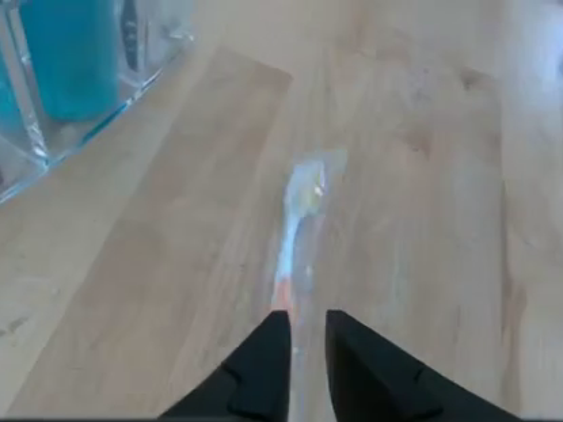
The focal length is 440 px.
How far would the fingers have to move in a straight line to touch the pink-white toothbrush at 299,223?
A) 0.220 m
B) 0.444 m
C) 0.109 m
C) 0.109 m
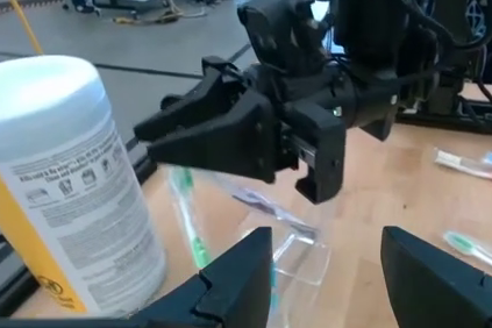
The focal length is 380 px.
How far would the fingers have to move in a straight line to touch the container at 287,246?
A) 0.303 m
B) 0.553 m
A) 0.303 m
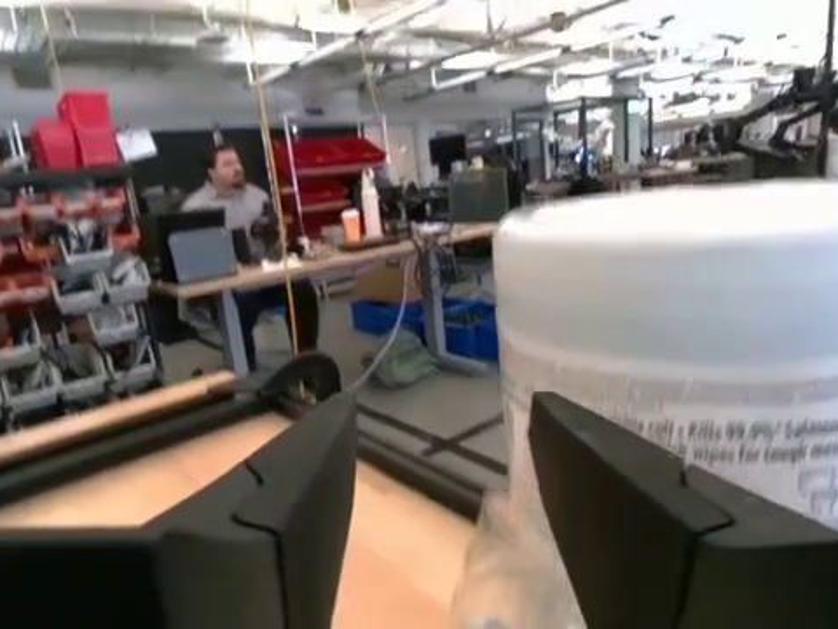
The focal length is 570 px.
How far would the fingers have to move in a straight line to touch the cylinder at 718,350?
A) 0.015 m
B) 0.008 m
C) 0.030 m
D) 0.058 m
D) 0.058 m
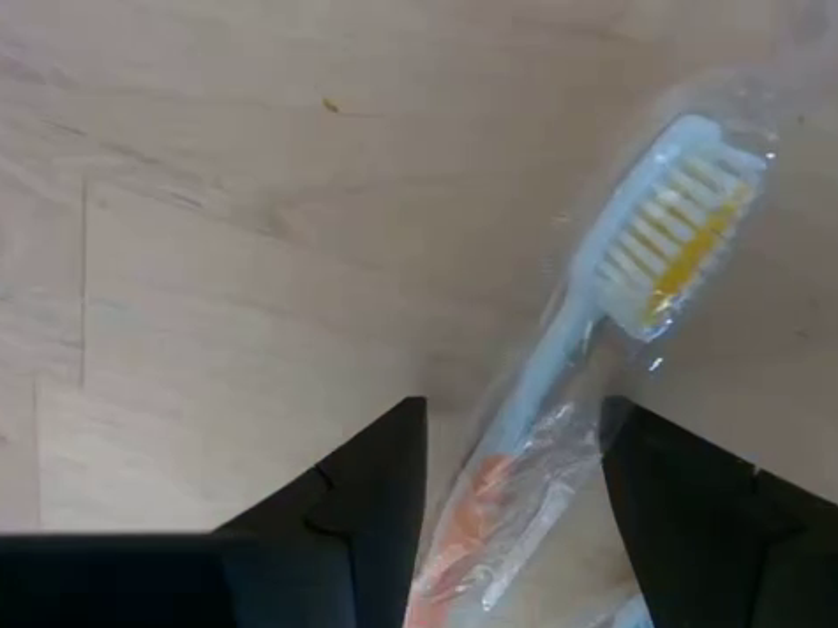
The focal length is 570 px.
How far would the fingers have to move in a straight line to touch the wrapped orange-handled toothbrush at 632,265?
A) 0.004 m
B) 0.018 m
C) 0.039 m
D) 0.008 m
C) 0.039 m
